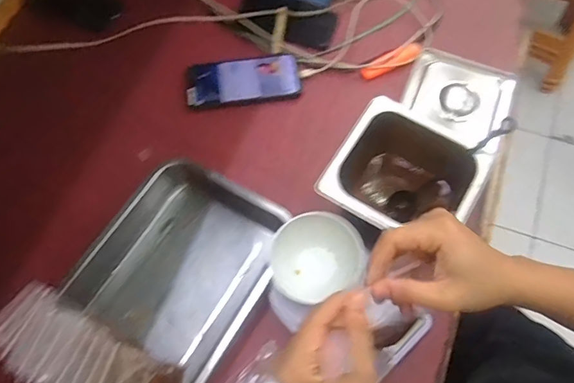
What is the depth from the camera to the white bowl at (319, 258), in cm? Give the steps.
Edge pixels: (270, 258), (368, 258)
True size across the view ≈ 11.8 cm
Apparent size = 368 - 270 = 98 px
Focal length ≈ 450 px
Distance = focal length · true size / apparent size = 450 · 11.8 / 98 = 54.2 cm
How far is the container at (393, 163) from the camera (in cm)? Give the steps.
Edge pixels: (342, 142), (470, 214)
True size across the view ≈ 19.1 cm
Apparent size = √((470 - 342)² + (214 - 142)²) = 147 px
Distance = focal length · true size / apparent size = 450 · 19.1 / 147 = 58.5 cm
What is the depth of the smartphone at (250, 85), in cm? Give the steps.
Edge pixels: (185, 91), (300, 76)
True size across the view ≈ 17.9 cm
Apparent size = √((300 - 185)² + (91 - 76)²) = 116 px
Distance = focal length · true size / apparent size = 450 · 17.9 / 116 = 69.4 cm
